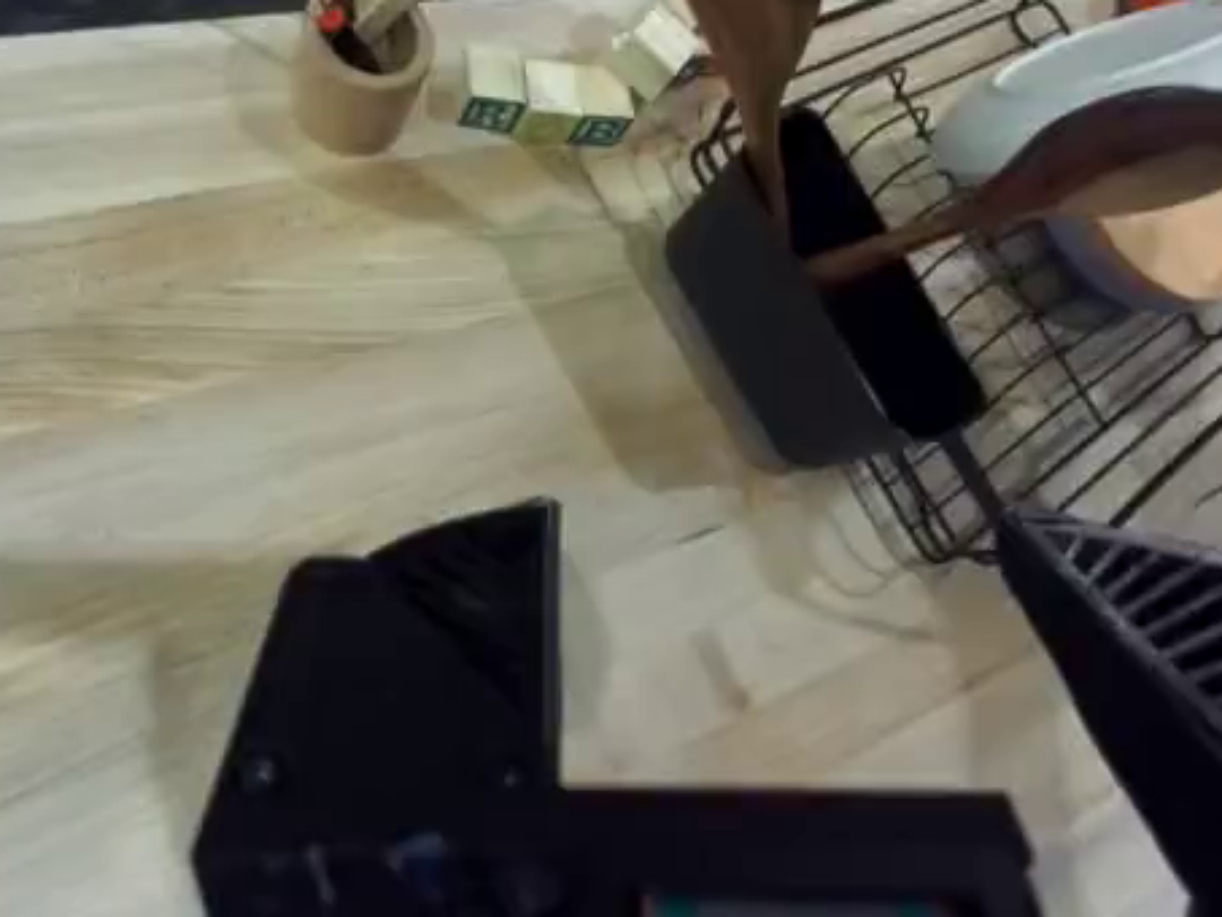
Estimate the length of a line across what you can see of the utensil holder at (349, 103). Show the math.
True span ~ 5.8 cm
Opposite edges: (294, 75), (420, 85)
Span in the image = sqrt((420 - 294)**2 + (85 - 75)**2) = 126 px
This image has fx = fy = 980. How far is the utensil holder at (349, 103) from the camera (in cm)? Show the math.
Depth = focal length * true span / span in the image = 980 * 5.8 / 126 = 45.1 cm
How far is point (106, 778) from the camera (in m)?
0.382
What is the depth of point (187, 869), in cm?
38.4
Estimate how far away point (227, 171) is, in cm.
46.2
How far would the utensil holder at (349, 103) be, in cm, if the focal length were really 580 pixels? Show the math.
Depth = focal length * true span / span in the image = 580 * 5.8 / 126 = 26.7 cm
